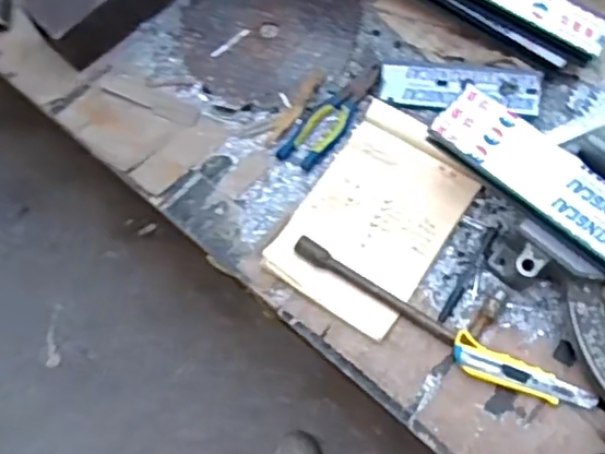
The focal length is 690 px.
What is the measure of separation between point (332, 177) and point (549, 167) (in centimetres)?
26.5

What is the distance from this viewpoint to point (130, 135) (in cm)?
91.1

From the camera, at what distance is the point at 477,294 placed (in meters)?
0.810

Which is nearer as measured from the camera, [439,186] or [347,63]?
[439,186]

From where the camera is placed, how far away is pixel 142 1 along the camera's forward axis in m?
0.948

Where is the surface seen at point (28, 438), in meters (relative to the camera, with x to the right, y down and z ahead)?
(-0.558, 0.436, 1.474)

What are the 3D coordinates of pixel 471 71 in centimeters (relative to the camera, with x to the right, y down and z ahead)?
(22.6, -20.7, 90.5)

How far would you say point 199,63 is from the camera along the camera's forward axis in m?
0.966

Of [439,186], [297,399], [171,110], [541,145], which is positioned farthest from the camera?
[297,399]

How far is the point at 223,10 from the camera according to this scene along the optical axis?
1.004 metres

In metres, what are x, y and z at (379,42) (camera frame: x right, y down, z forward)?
(0.109, -0.259, 0.961)

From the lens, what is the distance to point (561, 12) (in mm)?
844

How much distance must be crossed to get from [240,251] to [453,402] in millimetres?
311

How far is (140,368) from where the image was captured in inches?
59.90

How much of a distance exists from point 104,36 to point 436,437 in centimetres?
66.5

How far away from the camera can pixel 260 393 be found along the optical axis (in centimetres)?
149.1

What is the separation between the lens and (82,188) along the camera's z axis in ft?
5.316

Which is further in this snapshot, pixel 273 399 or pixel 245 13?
pixel 273 399

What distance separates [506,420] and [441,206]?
0.866ft

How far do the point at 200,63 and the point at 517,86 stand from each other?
42.9cm

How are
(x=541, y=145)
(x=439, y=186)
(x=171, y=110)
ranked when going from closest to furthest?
(x=541, y=145)
(x=439, y=186)
(x=171, y=110)

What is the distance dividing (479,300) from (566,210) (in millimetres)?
152

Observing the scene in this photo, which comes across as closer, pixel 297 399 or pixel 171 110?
pixel 171 110
